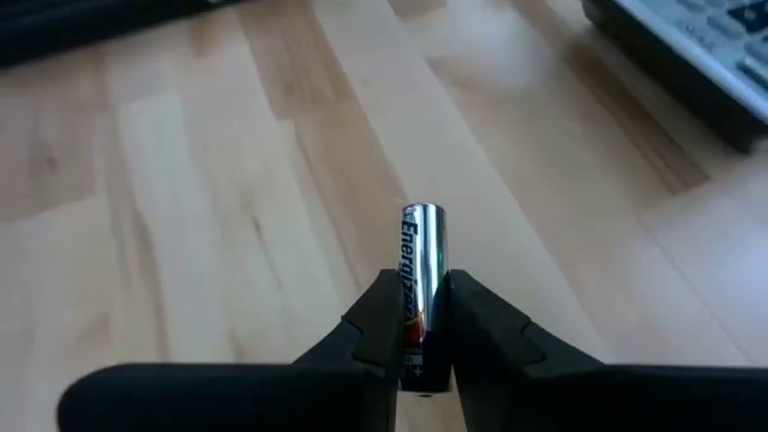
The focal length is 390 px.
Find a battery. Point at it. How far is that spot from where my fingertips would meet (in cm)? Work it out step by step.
Where the fingertips would meet: at (423, 288), depth: about 11.0 cm
Battery: at (423, 269), depth: about 9.7 cm
Ahead = object depth - fingertip depth = 9.7 - 11.0 = -1.3 cm
Right of the fingertips: about -0.1 cm
Down from the fingertips: about -0.7 cm
Distance = sqrt(ahead^2 + right^2 + down^2) = sqrt((-1.3)^2 + (-0.1)^2 + (-0.7)^2) = 1.5 cm
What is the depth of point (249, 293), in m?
0.158
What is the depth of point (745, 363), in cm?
14.4
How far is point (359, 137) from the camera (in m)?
0.194
